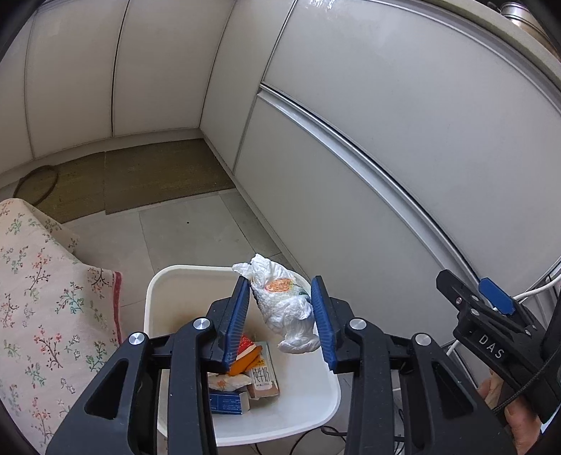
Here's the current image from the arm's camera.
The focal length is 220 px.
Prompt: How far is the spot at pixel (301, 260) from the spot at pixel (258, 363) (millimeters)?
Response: around 268 mm

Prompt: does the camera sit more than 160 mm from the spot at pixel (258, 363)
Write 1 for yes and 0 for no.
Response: 1

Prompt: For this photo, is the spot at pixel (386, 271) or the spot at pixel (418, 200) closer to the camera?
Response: the spot at pixel (418, 200)

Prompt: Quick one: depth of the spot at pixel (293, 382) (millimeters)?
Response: around 301 mm

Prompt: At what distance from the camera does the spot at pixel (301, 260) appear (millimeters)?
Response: around 537 mm

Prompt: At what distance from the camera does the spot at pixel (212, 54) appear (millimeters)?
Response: around 625 mm

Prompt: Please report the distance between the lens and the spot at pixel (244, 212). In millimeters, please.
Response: around 739 mm

